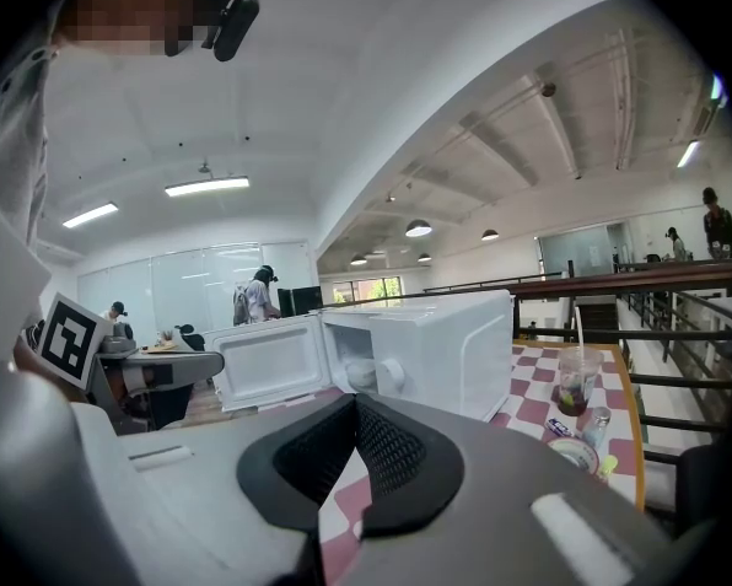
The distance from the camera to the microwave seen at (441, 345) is 0.20 m.
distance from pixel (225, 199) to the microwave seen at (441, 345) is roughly 4.18 m
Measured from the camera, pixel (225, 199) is 2.78 m away.
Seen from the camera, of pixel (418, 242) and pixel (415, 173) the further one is pixel (418, 242).
